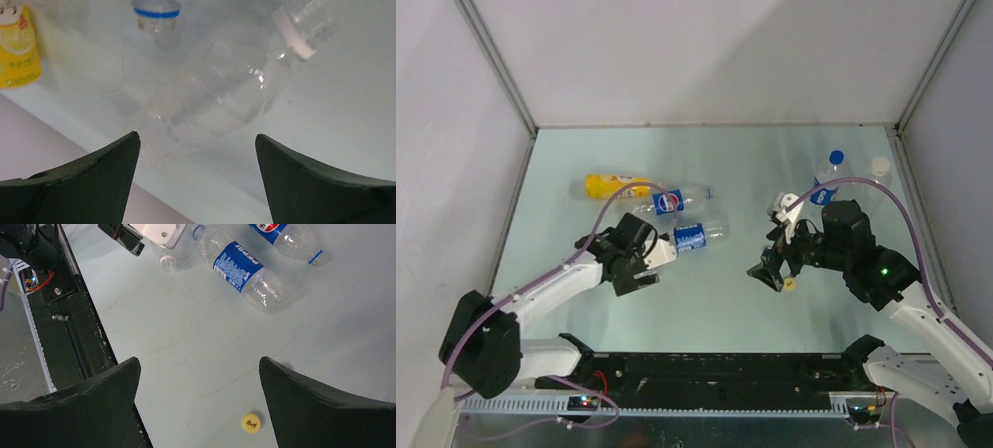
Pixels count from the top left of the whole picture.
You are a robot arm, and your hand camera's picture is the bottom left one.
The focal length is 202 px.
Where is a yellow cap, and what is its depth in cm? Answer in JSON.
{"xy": [252, 423], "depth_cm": 32.5}
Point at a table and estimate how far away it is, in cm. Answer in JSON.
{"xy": [187, 340], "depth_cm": 37.9}
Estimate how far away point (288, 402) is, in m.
0.098
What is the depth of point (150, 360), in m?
0.375
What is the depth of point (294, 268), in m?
0.400
